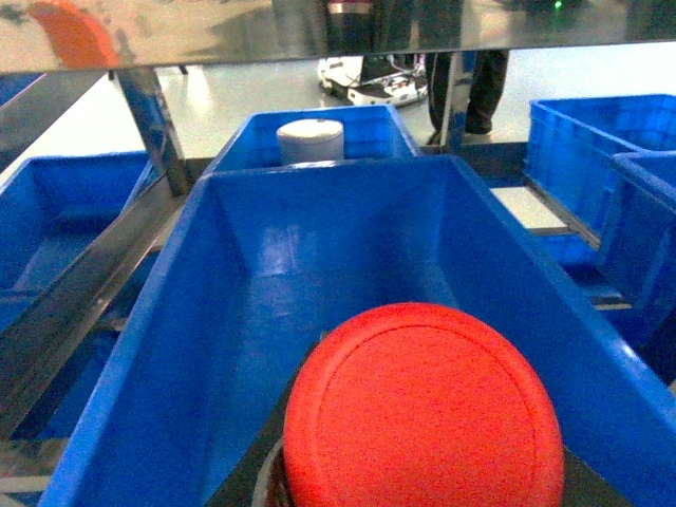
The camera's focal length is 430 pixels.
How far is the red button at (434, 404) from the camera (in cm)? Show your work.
Real size: about 4.0 cm
Endpoints: (287, 404), (551, 404)
Size in the image = 551 - 287 = 264 px
Distance from the camera = focal length * real size / size in the image = 430 * 4.0 / 264 = 6.5 cm
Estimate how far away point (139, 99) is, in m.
0.906
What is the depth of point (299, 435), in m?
0.061
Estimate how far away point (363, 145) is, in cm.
101.3
